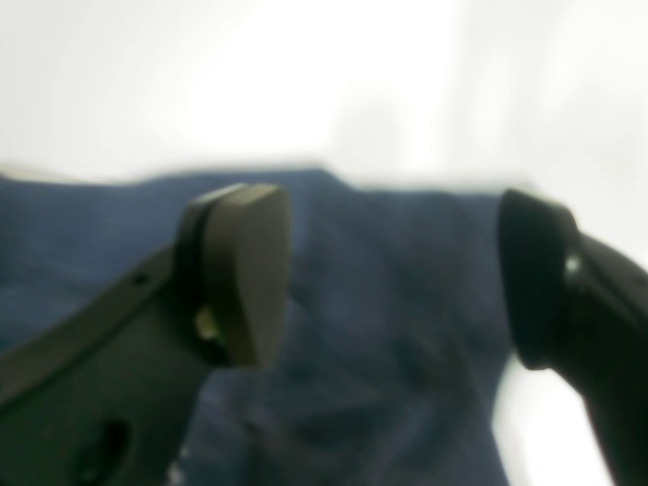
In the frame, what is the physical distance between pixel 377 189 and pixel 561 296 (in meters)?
0.15

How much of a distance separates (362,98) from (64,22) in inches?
7.64

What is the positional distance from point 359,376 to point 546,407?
0.09 meters

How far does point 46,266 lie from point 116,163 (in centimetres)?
6.8

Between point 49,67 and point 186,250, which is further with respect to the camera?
point 49,67

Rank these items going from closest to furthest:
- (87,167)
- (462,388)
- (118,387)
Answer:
1. (118,387)
2. (462,388)
3. (87,167)

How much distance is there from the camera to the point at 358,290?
0.21m

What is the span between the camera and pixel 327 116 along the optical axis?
0.771 ft

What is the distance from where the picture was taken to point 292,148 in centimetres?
23.9

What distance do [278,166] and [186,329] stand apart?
0.531 feet

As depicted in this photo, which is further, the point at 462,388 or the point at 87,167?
the point at 87,167

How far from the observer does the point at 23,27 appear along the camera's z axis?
11.62 inches

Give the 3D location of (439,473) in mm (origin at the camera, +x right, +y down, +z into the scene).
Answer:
(54, 107, 196)

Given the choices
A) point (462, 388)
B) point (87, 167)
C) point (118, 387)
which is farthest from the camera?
point (87, 167)

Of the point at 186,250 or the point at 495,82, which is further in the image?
the point at 495,82

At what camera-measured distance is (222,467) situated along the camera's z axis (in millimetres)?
221

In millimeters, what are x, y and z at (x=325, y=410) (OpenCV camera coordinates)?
(2, 79, 207)

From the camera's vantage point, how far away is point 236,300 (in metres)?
0.09

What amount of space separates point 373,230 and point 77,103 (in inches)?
7.90

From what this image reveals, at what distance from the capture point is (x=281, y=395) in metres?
0.21

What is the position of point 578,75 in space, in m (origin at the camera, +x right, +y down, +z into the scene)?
(0.123, -0.081, 0.191)

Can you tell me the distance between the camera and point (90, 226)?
258mm

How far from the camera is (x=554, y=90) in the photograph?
0.640ft
